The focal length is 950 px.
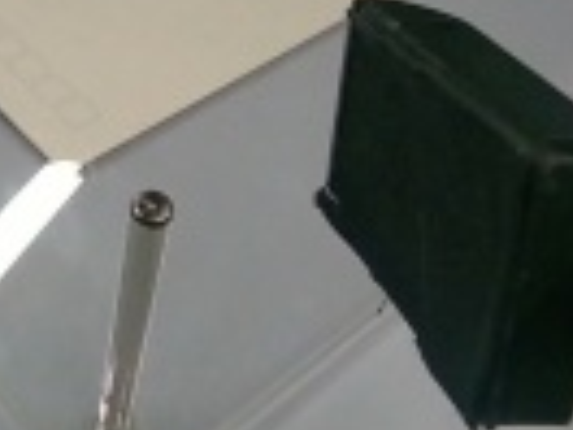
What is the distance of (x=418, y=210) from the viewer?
0.322 feet

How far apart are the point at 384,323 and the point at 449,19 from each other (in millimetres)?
114

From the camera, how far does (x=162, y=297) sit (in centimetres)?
20.3

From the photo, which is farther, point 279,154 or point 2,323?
point 279,154

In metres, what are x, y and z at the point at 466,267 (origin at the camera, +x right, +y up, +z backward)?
(0.015, -0.004, -0.092)

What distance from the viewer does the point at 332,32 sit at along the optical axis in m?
0.27

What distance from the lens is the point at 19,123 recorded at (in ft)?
0.74

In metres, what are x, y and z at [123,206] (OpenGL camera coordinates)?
(-0.037, 0.002, -0.216)

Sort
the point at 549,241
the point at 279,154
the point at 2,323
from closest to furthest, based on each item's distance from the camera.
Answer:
the point at 549,241
the point at 2,323
the point at 279,154

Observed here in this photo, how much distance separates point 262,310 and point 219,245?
0.02m

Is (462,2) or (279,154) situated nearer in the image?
(279,154)

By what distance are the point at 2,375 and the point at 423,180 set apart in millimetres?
115

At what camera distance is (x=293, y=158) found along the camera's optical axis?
237 millimetres

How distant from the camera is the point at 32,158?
22.0 cm

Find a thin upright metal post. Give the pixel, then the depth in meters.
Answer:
(128, 314), 0.155 meters

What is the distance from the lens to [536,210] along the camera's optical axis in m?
0.08

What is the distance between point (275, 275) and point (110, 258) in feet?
0.12

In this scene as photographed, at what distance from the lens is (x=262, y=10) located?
0.889ft
